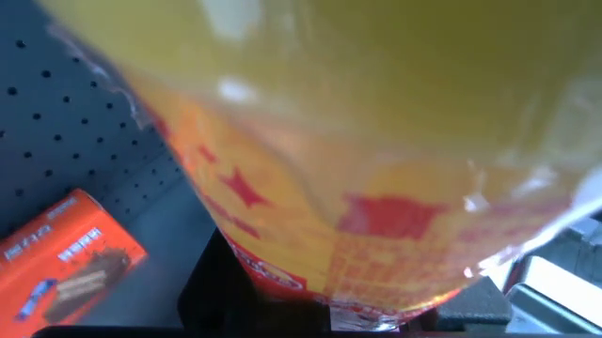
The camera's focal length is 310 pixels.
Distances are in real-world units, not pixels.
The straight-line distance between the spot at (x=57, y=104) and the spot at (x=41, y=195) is 82 mm.
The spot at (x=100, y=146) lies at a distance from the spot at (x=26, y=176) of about 59 mm.
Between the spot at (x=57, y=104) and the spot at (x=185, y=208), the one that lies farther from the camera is the spot at (x=185, y=208).
